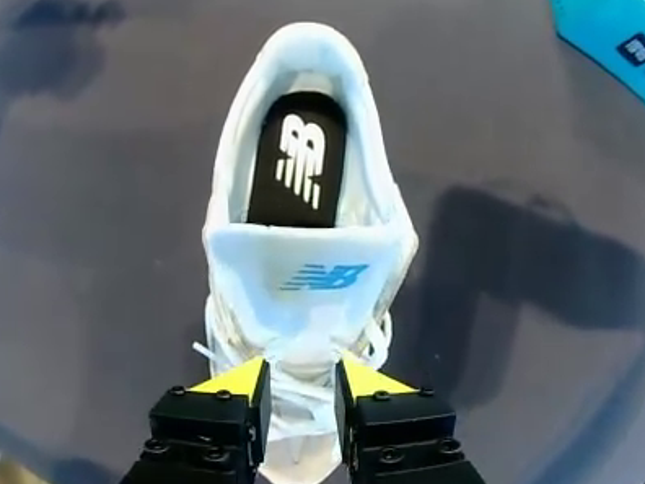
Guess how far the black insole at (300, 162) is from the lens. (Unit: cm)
20.6 centimetres
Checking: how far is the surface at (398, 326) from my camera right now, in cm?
25.8 centimetres
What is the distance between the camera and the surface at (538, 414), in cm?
27.1 centimetres
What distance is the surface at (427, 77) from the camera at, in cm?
27.4 centimetres
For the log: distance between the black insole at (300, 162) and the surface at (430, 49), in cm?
19.0 centimetres
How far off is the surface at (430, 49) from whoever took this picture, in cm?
27.6 centimetres
